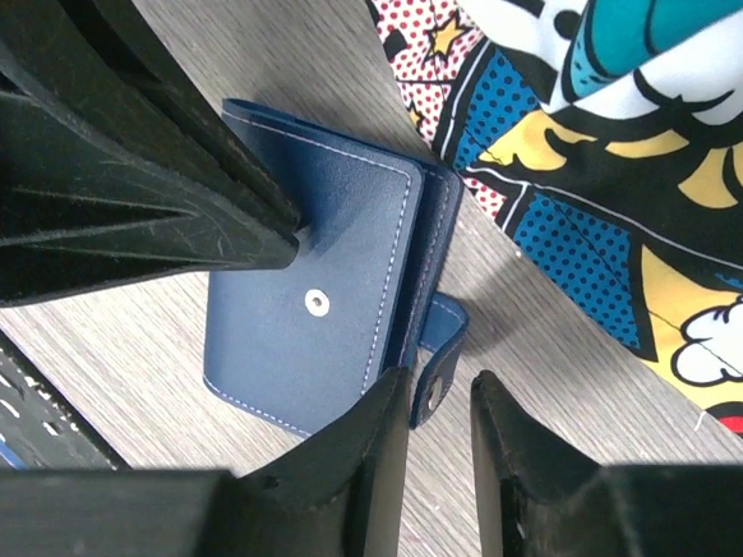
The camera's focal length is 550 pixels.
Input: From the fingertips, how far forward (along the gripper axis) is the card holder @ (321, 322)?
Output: About 3.0 centimeters along the axis.
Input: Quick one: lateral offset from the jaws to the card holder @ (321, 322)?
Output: 3.8 centimeters to the left, roughly.
